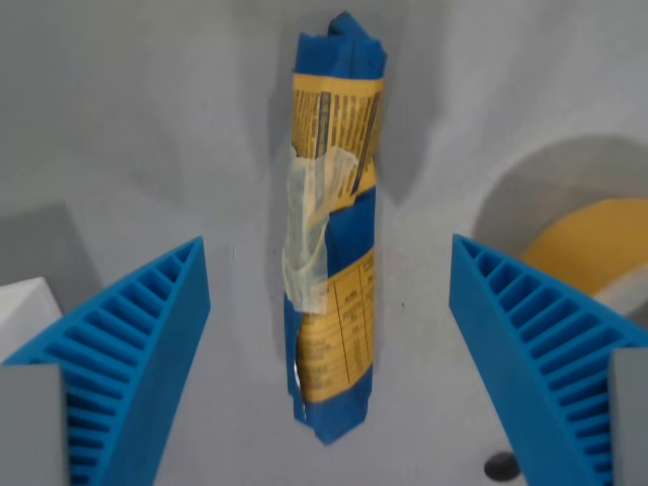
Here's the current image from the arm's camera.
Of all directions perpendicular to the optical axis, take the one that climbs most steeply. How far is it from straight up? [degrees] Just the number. 68
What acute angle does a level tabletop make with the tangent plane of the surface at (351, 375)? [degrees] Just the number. 44
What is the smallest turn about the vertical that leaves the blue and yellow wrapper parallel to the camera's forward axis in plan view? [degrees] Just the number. 1
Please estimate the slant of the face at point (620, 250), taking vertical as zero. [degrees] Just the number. 1
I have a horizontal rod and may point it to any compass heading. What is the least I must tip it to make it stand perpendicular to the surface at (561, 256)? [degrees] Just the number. 3
